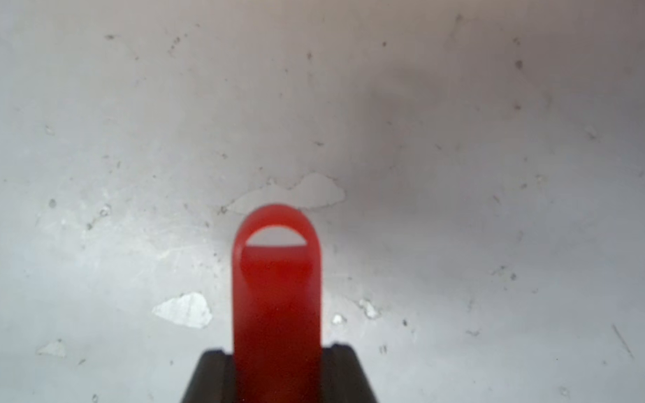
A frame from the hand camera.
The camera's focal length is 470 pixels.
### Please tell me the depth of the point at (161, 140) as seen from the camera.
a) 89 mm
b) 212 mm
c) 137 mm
c)

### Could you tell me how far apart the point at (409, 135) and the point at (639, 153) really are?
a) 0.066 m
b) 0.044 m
a)

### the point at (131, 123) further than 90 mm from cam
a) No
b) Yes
b)

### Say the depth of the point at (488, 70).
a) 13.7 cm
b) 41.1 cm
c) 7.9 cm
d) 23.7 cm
a)

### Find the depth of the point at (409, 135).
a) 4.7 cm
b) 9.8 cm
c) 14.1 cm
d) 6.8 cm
c)

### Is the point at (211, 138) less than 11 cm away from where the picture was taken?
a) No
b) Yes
a)

